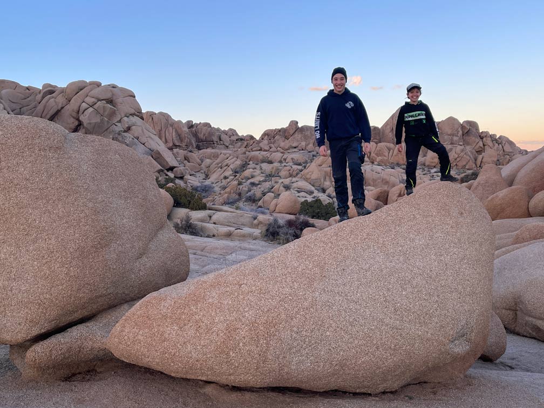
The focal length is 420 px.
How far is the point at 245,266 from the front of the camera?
3.69 metres

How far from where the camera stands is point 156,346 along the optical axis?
11.0 ft

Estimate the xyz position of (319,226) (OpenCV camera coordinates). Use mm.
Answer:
(1876, 901, 16375)

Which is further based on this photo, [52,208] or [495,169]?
[495,169]

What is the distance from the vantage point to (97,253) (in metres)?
4.02

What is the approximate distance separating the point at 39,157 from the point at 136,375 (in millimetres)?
2266

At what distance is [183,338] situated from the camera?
10.9 feet

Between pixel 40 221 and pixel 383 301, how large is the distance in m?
3.14

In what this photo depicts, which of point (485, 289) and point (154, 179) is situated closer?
point (485, 289)

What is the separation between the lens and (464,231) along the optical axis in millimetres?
3809

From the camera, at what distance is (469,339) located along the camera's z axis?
3.56 m

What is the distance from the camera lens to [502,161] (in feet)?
153

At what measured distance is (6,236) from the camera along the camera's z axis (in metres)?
3.77

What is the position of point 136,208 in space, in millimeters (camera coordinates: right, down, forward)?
(-1538, 52, 4742)

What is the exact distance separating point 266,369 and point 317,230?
1148cm

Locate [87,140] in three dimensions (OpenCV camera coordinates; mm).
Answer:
(-2069, -710, 4668)

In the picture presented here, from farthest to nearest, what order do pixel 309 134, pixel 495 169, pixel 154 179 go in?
1. pixel 309 134
2. pixel 495 169
3. pixel 154 179

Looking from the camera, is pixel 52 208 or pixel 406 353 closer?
pixel 406 353

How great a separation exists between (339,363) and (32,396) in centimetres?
254

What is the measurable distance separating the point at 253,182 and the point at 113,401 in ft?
98.6

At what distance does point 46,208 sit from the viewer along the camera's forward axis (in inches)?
153

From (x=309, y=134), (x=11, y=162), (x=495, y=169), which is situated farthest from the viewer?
(x=309, y=134)

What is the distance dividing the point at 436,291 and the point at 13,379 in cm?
391
